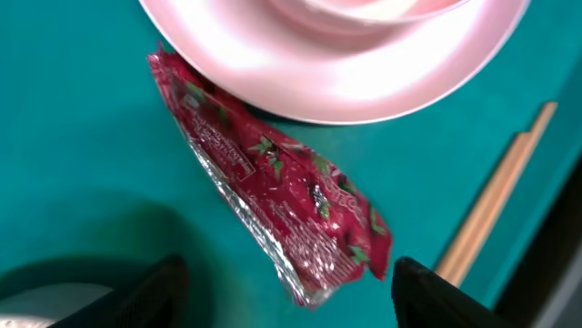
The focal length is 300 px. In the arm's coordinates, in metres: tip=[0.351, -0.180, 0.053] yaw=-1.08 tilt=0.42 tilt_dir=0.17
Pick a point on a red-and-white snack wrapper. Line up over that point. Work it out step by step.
Red-and-white snack wrapper: pixel (283, 214)
Spot straight below the gripper: (280, 242)
Offset right in the image: about 0.001 m
Offset up in the image: about 0.012 m
Image right, in the arm's axes = (cos(yaw), sin(yaw)) = (cos(-1.08), sin(-1.08)) = (0.471, -0.882)
Image up, in the arm's axes = (-sin(yaw), cos(yaw)) = (0.882, 0.471)
Move = offset right * image right + offset up * image up = 0.001 * (0.471, -0.882) + 0.012 * (0.882, 0.471) = (0.011, 0.005) m
New position = tip + move = (0.351, -0.180) + (0.011, 0.005) = (0.362, -0.175) m
Distance to move = sqrt(0.011^2 + 0.005^2) = 0.012 m
Already lined up (within 0.02 m)? 0.012 < 0.02, so yes
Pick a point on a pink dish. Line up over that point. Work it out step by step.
Pink dish: pixel (346, 74)
Spot straight below the gripper: (280, 242)
Offset right in the image: about 0.032 m
Offset up in the image: about 0.074 m
Image right, in the arm's axes = (cos(yaw), sin(yaw)) = (cos(-1.08), sin(-1.08)) = (0.471, -0.882)
Image up, in the arm's axes = (-sin(yaw), cos(yaw)) = (0.882, 0.471)
Move = offset right * image right + offset up * image up = 0.032 * (0.471, -0.882) + 0.074 * (0.882, 0.471) = (0.080, 0.007) m
New position = tip + move = (0.351, -0.180) + (0.080, 0.007) = (0.431, -0.173) m
Distance to move = sqrt(0.080^2 + 0.007^2) = 0.080 m
Already lined up (within 0.02 m)? 0.080 >= 0.02, so no
